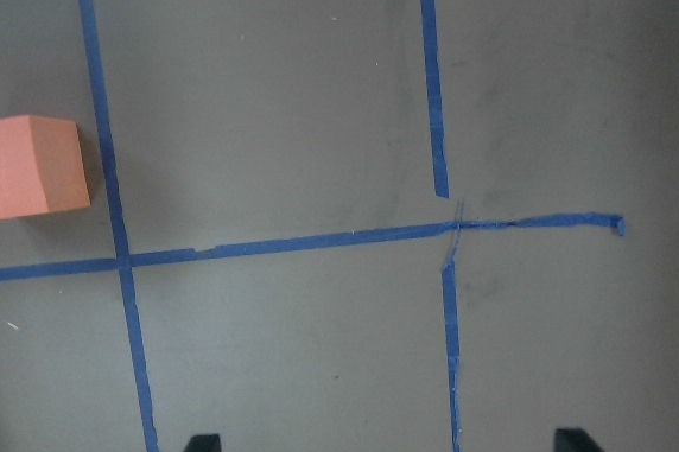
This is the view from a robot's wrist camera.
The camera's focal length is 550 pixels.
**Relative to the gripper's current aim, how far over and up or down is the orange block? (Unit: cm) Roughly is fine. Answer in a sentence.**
Slide 22 cm left and 9 cm up.

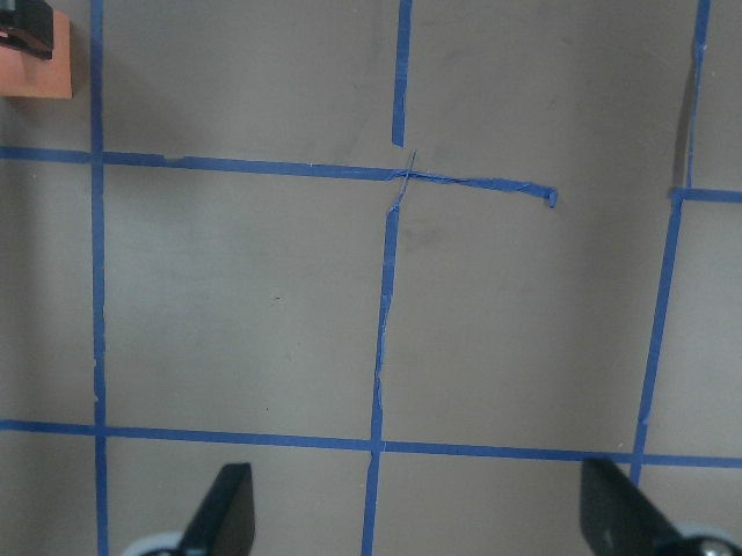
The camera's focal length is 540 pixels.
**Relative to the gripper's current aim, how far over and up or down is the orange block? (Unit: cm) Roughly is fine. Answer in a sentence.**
Slide 26 cm left and 18 cm up.

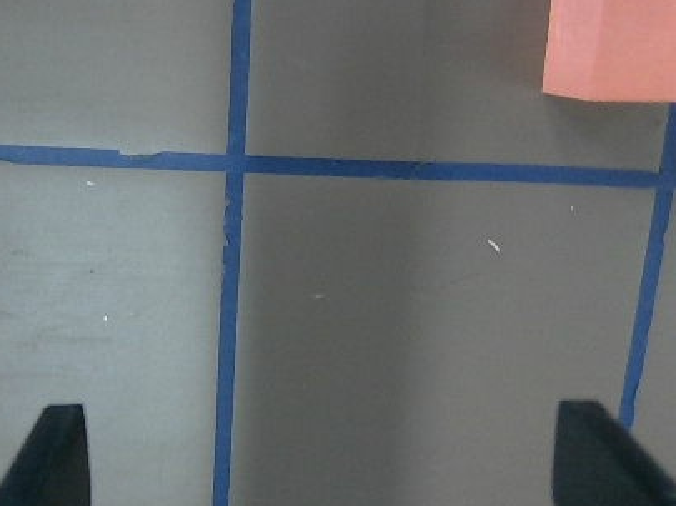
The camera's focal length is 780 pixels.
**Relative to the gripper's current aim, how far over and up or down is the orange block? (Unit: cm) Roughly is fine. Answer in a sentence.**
Slide 15 cm right and 9 cm up.

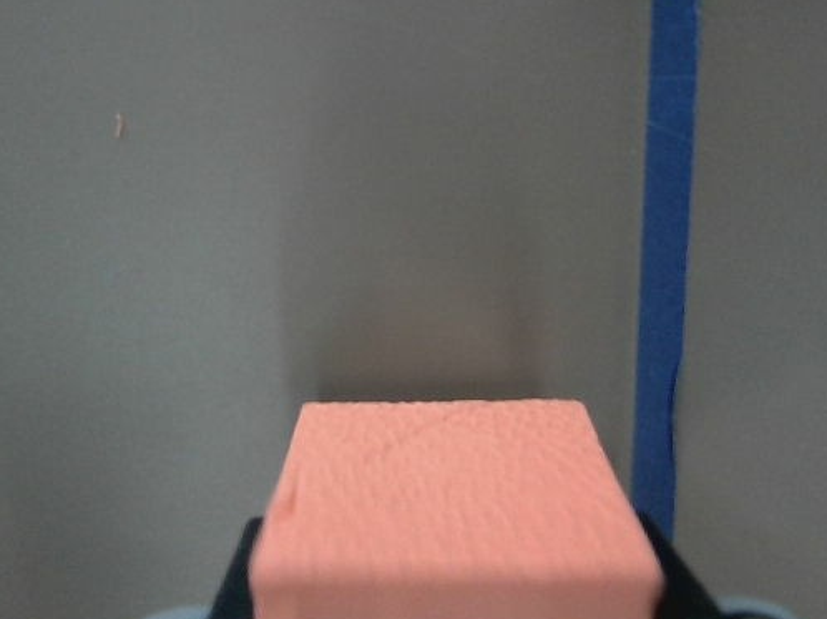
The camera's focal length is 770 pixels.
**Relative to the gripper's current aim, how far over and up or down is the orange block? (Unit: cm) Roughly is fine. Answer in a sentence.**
Slide 0 cm left and 2 cm up.

